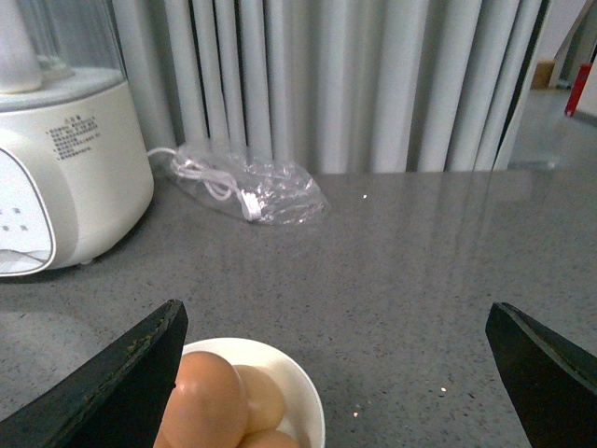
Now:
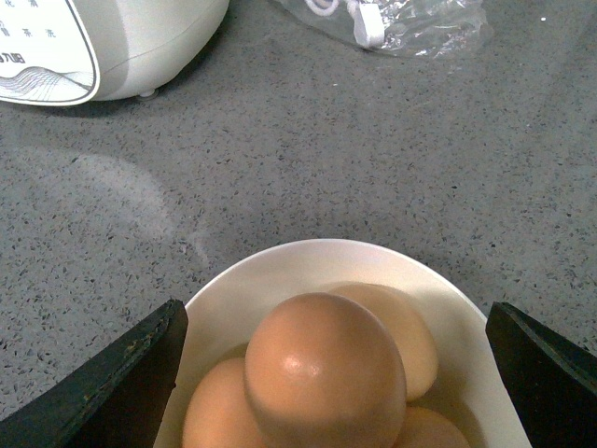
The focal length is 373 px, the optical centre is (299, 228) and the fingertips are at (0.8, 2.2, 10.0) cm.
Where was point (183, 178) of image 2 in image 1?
[115, 320]
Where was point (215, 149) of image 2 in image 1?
[141, 297]
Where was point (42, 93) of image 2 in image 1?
[3, 268]
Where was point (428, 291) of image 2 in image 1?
[278, 365]
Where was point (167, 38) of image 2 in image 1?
[107, 223]
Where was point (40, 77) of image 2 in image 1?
[6, 256]
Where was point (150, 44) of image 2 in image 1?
[95, 228]
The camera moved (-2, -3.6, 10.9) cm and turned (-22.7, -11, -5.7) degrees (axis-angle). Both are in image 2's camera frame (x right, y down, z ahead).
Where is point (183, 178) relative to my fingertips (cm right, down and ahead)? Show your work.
In image 1: (115, 320)
Lens distortion: small
Without the rotation = (115, 320) rotated by (22.7, 11, 5.7) degrees = (199, 155)
Shift in y = 155 - 178 = -23 px
Pixels from centre = 155 - 228 = -73 px
Depth = (focal length · move down - pixels from centre · move ahead) / shift = (373 · (-3.6) - (-73) · 10.9) / (-23) = (-1342.8 - (-795.7)) / (-23) = -547.1 / (-23) = 23.8 cm
Right of the camera = (x - centre x) · depth / focal length = (183 - 299) · 23.8 / 373 = -7.4 cm
Down from the camera = (y - centre y) · depth / focal length = (178 - 228) · 23.8 / 373 = -3.2 cm
Offset = (right, down, depth) - fingertips = (-7.4, -3.2, 23.8) - (0.8, 2.2, 10.0) = (-8.2, -5.4, 13.8) cm
Would closing now pinch that exact spot? no
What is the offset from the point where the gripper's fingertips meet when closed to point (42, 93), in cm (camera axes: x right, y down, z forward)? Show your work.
In image 1: (3, 268)
Lens distortion: small
Without the rotation = (3, 268) rotated by (22.7, 11, 5.7) degrees = (100, 96)
Shift in x = 100 - 42 = 58 px
Pixels from centre = 100 - 299 = -199 px
Depth = (focal length · move right - pixels from centre · move ahead) / shift = (373 · (-2) - (-199) · 10.9) / 58 = (-746 - (-2169.1)) / 58 = 1423.1 / 58 = 24.5 cm
Right of the camera ≈ -17.1 cm
Down from the camera ≈ -9.0 cm
Offset = (right, down, depth) - fingertips = (-17.1, -9.0, 24.5) - (0.8, 2.2, 10.0) = (-17.9, -11.2, 14.5) cm
Would closing now pinch that exact spot? no
